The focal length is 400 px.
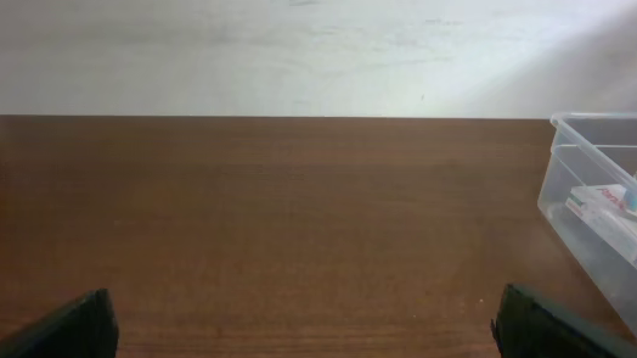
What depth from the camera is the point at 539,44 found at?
0.56 m

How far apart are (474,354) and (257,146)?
0.37m

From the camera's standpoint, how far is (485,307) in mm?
310

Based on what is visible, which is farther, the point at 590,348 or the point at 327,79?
the point at 327,79

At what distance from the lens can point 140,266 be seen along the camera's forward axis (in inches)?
13.70

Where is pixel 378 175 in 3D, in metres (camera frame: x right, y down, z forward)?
(0.072, -0.004, 0.479)

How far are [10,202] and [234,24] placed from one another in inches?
14.11

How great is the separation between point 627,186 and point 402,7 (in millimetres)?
368

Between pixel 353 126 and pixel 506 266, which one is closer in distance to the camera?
pixel 506 266

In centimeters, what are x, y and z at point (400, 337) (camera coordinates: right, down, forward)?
(5.9, 11.3, 28.7)

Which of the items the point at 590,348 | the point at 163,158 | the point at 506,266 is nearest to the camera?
the point at 590,348

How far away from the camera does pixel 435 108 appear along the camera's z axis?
62.1 cm

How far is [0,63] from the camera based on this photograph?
604mm

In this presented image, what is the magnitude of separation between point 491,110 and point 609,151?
0.24m

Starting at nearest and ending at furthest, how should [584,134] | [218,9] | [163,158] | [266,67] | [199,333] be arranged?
[199,333]
[584,134]
[163,158]
[218,9]
[266,67]

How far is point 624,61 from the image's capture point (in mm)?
570

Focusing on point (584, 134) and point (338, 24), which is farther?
point (338, 24)

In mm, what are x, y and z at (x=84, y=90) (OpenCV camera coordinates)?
(-380, -143, 624)

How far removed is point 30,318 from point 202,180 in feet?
0.71

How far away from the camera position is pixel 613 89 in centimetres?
59.3

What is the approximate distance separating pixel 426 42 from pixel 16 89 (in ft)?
2.15

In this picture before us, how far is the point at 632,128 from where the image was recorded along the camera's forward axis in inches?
15.15

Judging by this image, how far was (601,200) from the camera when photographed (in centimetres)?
32.0
